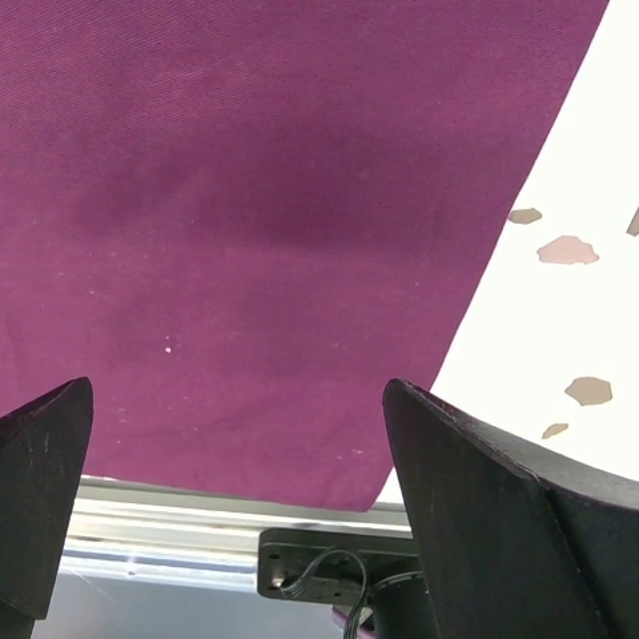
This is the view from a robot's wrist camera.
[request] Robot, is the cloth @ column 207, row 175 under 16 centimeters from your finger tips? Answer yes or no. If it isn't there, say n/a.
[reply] Yes.
